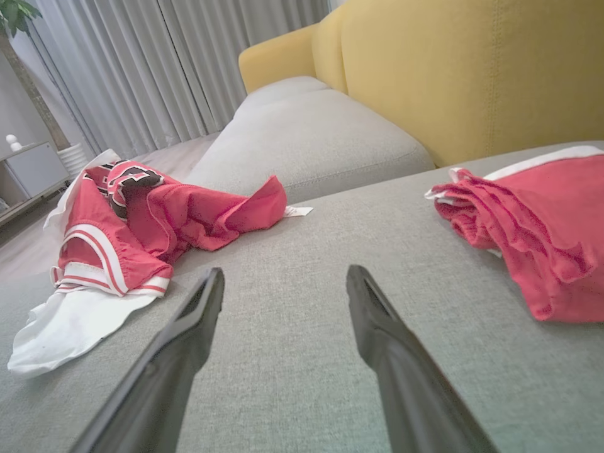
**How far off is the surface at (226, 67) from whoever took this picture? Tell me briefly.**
Depth: 3268 mm.

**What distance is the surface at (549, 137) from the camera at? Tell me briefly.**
Estimated at 502 mm.

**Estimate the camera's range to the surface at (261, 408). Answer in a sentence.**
It's roughly 159 mm from the lens.

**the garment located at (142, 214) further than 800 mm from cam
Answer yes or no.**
no

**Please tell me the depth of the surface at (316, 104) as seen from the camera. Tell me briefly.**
1085 mm or so.

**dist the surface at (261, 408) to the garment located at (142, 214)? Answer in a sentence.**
It's about 240 mm.

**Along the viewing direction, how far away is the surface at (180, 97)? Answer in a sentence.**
I'd say 3343 mm.

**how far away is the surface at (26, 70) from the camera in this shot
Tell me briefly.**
Estimated at 2653 mm.

